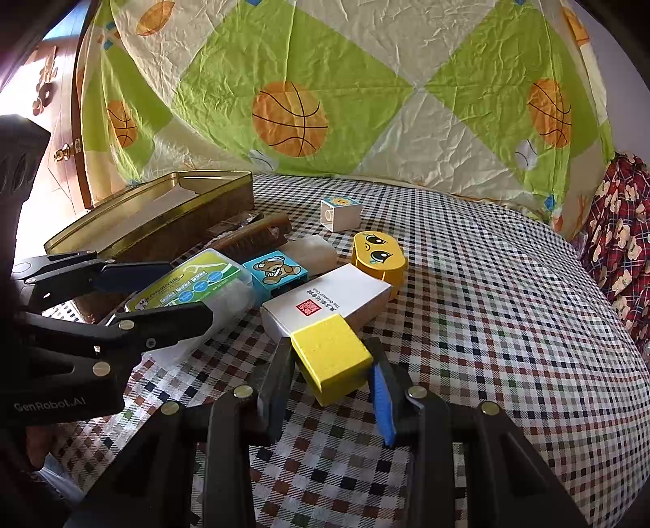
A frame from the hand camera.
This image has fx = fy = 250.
The surface at column 524, row 180 and the surface at column 211, row 206 sit about 56.8 cm from each other.
Between the surface at column 264, row 459 and the surface at column 358, row 439, the distance is 4.7 cm.
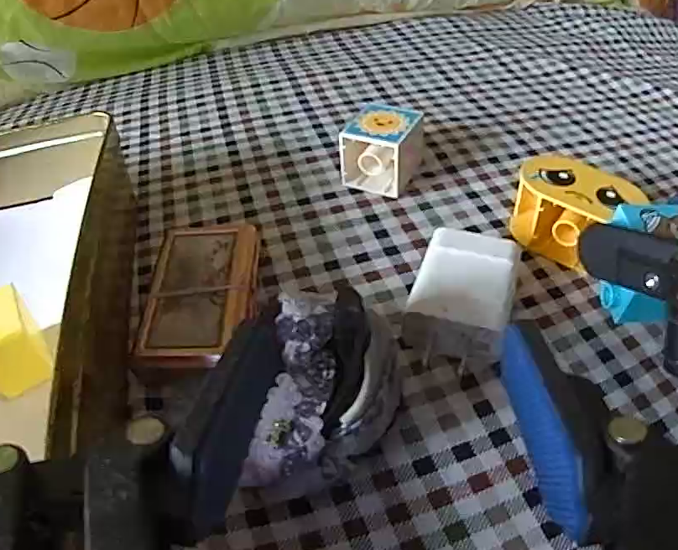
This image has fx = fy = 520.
The surface at column 387, row 13 and the surface at column 338, row 186 sit about 25.9 cm from each other.
Between the surface at column 249, row 230 and the surface at column 622, row 482, the distance is 17.8 cm.
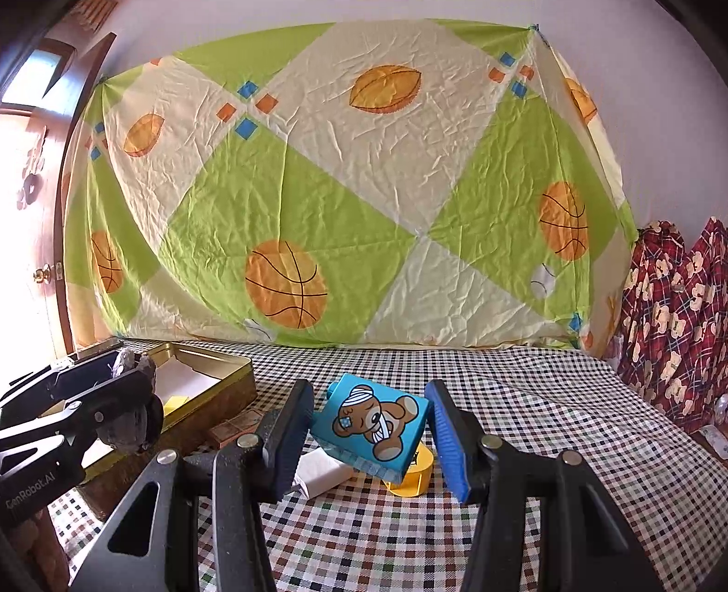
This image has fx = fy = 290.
The surface at column 192, row 410 and the surface at column 375, row 428 sit about 22.7 cm from each other.
Between the surface at column 371, row 265 and the surface at column 336, row 539, the distance is 40.6 cm.
